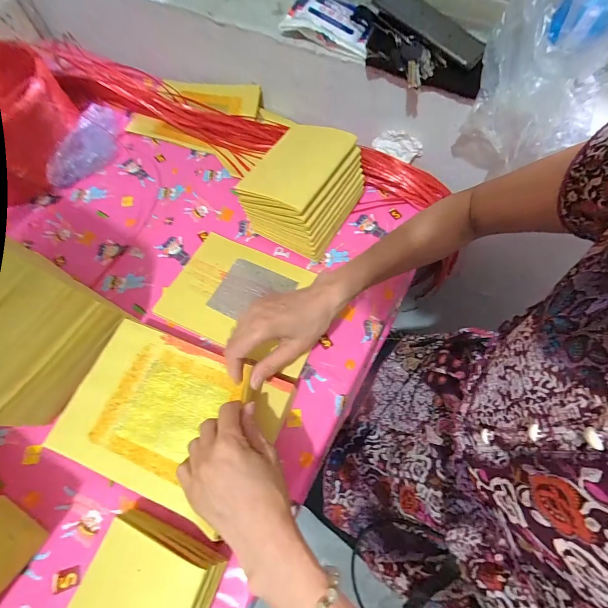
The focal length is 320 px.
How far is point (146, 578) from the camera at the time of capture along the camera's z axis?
293mm

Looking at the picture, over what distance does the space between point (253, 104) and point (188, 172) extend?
205 mm

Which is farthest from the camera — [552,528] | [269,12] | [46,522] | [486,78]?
[269,12]

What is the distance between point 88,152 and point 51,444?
19.01 inches

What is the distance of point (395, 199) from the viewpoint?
53.7 centimetres

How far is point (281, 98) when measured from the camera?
0.60m

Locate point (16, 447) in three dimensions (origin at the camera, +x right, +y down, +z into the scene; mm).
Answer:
(-347, 174, 391)

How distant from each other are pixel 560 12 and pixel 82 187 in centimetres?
72.5

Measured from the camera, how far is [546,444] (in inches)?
9.04

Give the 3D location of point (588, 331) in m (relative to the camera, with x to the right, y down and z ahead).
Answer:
(0.192, 0.019, 0.219)

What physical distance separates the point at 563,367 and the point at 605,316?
0.04 m

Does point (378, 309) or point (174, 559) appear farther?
point (378, 309)

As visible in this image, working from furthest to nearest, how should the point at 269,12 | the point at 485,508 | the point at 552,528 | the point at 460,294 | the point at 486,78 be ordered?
the point at 460,294
the point at 269,12
the point at 486,78
the point at 485,508
the point at 552,528

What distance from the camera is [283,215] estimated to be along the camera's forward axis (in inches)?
17.30

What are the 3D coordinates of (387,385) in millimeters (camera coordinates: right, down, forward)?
(146, 142, 567)

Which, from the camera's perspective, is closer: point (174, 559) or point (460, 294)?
point (174, 559)

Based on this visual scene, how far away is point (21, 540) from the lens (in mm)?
327

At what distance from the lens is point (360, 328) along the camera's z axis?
1.483ft

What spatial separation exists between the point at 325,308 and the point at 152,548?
0.918 ft

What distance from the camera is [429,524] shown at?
0.40 m

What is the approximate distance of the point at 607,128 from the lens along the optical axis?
0.25 meters

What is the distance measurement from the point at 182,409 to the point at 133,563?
14.0 cm
